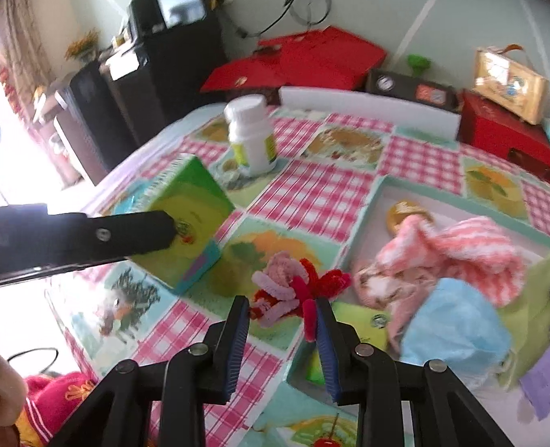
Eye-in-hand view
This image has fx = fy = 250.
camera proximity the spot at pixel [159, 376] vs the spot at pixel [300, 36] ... the spot at pixel [159, 376]
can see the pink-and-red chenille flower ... YES
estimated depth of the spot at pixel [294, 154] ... 36.3 cm
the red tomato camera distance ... not in frame
